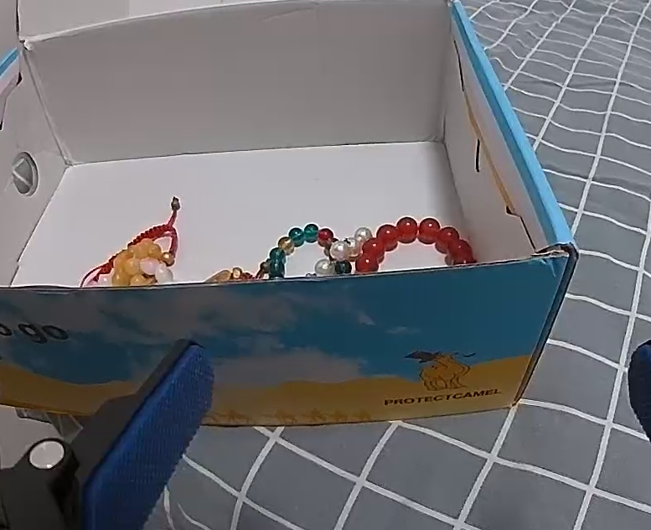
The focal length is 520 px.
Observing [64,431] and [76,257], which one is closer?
[64,431]

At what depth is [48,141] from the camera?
0.39 meters

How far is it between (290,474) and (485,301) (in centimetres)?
13.6

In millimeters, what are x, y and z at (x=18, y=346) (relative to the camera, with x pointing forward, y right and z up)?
(208, -144, -41)

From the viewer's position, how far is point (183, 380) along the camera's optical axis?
0.10m

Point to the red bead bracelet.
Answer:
[416,231]

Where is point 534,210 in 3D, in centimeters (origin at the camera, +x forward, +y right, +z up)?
(18.1, 7.8, 1.9)

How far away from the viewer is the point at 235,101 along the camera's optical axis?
14.68 inches

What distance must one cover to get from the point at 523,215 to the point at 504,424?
10.8 cm

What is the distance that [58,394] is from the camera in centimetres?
24.4

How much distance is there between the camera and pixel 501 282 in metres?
0.17

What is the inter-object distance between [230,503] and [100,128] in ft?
1.00

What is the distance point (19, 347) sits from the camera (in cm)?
20.8

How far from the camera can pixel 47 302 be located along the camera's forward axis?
0.584 feet

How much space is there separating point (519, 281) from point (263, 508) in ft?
0.56

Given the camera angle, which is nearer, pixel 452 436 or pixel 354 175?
pixel 452 436

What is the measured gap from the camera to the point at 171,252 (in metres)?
0.34

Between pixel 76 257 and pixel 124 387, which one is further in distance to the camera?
pixel 76 257
